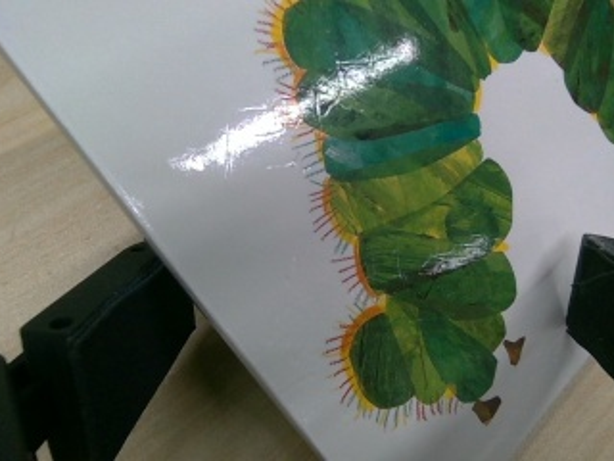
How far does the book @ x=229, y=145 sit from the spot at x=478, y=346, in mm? ~62 mm
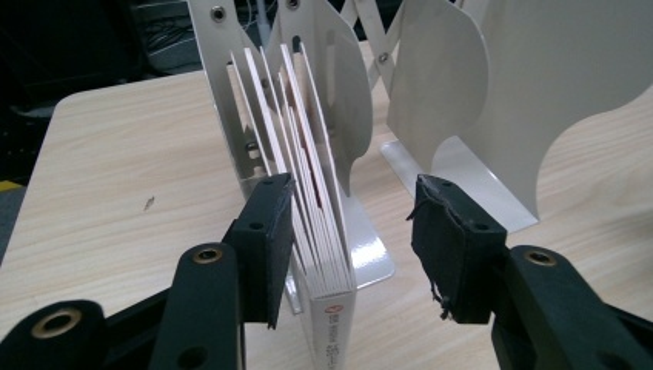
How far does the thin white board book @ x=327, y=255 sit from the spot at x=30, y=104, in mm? ~1503 mm
